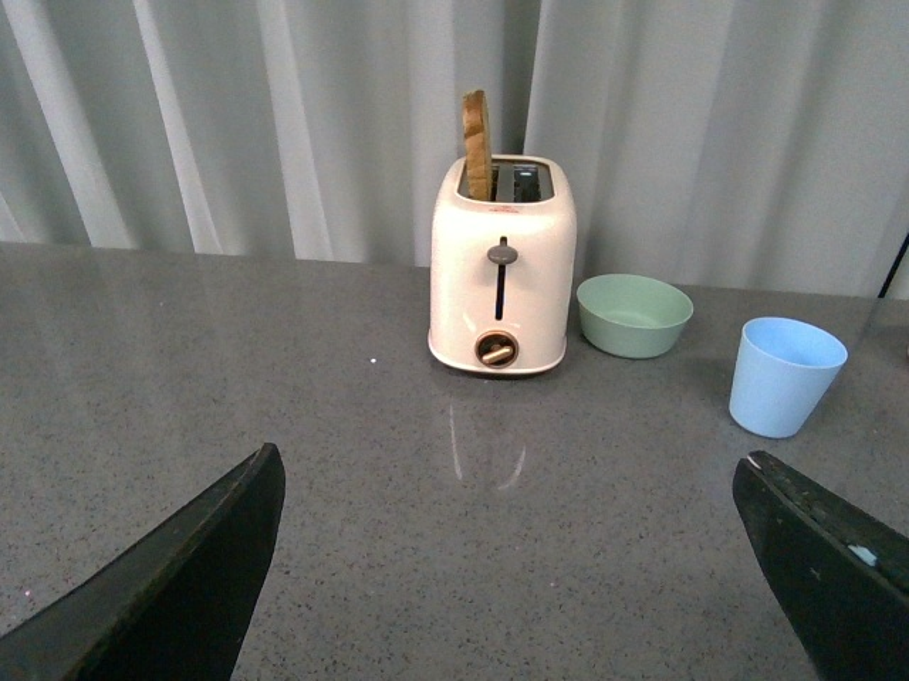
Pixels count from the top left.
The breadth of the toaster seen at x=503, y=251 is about 12cm.
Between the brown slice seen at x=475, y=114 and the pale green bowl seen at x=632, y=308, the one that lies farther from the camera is the pale green bowl.
